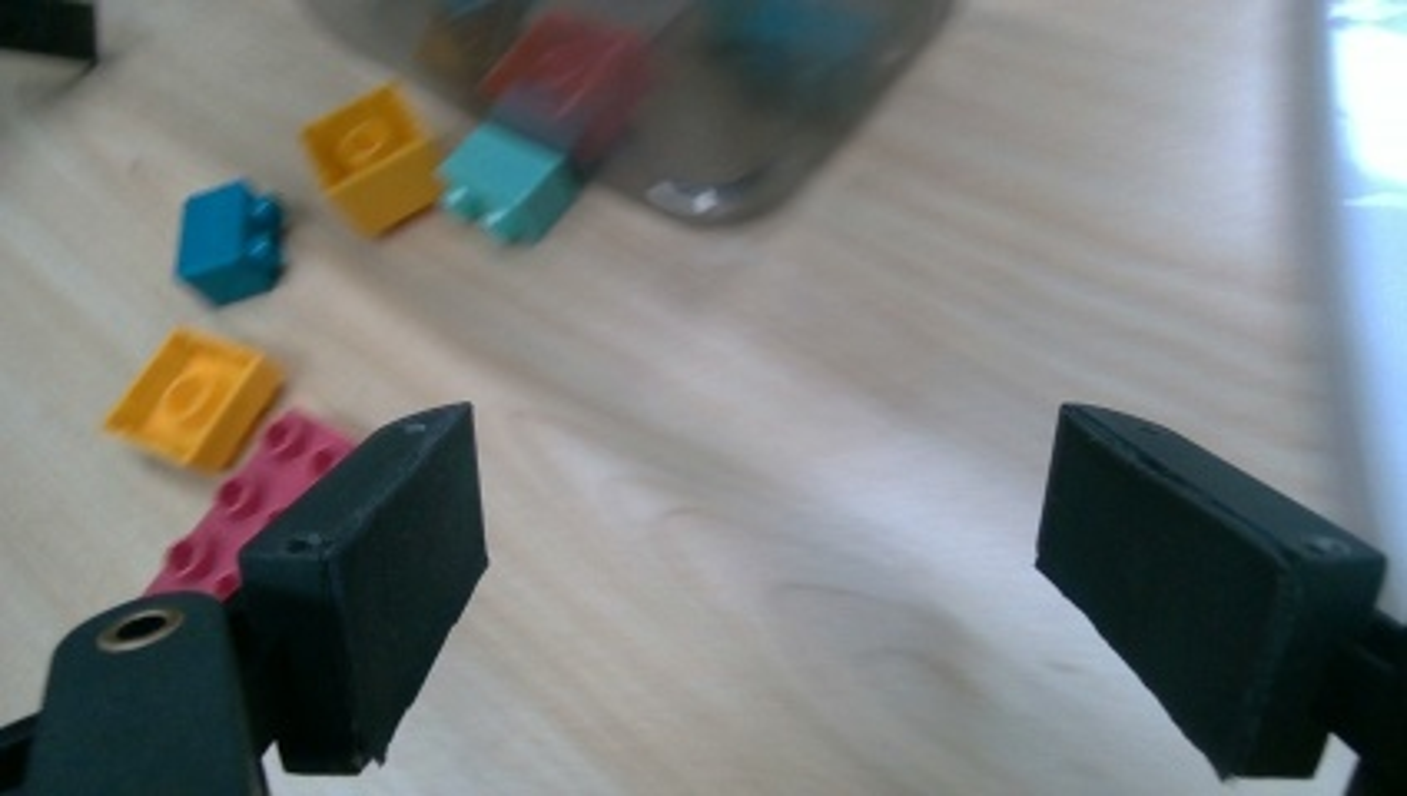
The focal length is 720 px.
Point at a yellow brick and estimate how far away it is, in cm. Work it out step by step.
Pixel: (194, 406)
Endpoints: (159, 455), (230, 343)
Size in pixels = sqrt((230 - 159)**2 + (455 - 343)**2) = 133 px
Real size ~ 3.2 cm
Depth = focal length * real size / size in pixels = 720 * 3.2 / 133 = 17.3 cm
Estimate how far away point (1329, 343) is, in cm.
14.8
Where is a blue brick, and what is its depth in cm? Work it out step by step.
Pixel: (230, 220)
Endpoints: (228, 184), (228, 303)
Size in pixels = 303 - 184 = 119 px
Real size ~ 3.5 cm
Depth = focal length * real size / size in pixels = 720 * 3.5 / 119 = 21.2 cm
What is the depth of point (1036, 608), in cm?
13.8
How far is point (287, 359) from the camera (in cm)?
19.6
